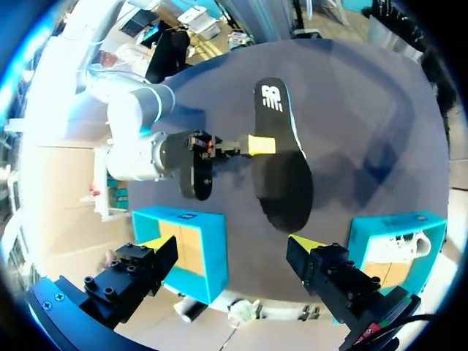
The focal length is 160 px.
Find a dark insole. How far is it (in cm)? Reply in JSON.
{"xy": [281, 175], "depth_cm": 21.4}
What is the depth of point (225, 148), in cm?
22.0
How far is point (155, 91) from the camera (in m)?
0.284
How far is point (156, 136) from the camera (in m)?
0.255
